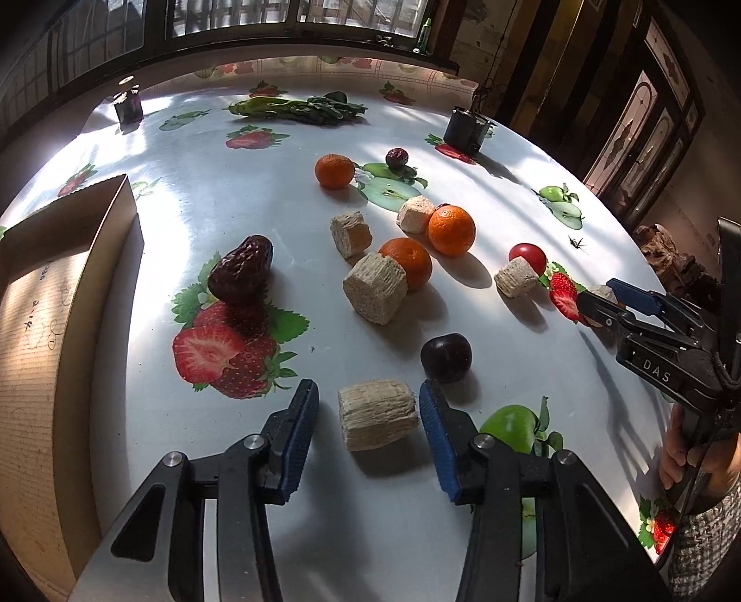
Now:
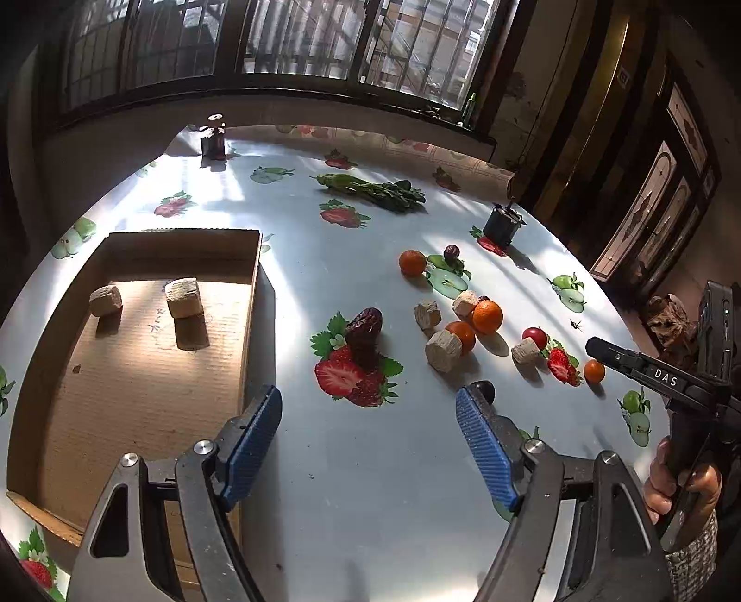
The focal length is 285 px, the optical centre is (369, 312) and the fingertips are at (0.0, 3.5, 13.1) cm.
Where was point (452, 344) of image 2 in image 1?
[385, 275]
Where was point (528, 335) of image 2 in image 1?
[517, 255]
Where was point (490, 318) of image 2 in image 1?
[455, 231]
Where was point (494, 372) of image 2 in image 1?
[470, 314]
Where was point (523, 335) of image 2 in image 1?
[510, 254]
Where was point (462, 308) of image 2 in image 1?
[412, 221]
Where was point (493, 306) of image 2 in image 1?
[458, 212]
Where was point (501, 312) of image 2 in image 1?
[472, 222]
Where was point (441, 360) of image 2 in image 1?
[369, 304]
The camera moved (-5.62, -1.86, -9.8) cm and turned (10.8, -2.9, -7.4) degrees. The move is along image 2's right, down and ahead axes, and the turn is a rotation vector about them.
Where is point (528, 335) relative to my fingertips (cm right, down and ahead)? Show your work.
Same point in image 1: (517, 255)
Lens distortion: too large to triangulate
Depth ≈ 28.8 cm
Right of the camera ≈ 18.1 cm
Down from the camera ≈ 2.7 cm
Offset = (right, down, depth) − fingertips = (18.1, 2.7, 28.8) − (0.0, 3.5, 13.1) = (18.1, -0.8, 15.7) cm
Between the fingers? no
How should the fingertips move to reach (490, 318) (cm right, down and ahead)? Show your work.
Same point in image 1: (455, 231)
Lens distortion: too large to triangulate
Depth ≈ 28.1 cm
Right of the camera ≈ 12.8 cm
Down from the camera ≈ 0.7 cm
Offset = (right, down, depth) − fingertips = (12.8, 0.7, 28.1) − (0.0, 3.5, 13.1) = (12.8, -2.8, 15.0) cm
Between the fingers? no
